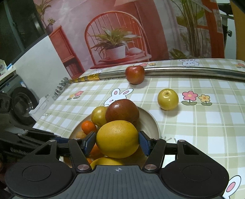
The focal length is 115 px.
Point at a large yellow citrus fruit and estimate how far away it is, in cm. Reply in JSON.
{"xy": [117, 138], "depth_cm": 11.8}
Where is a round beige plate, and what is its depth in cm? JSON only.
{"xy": [154, 122], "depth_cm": 19.5}
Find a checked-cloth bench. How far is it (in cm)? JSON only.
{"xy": [198, 122], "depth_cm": 18.3}
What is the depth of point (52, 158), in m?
0.061
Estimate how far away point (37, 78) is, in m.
1.231
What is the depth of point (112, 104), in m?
0.217
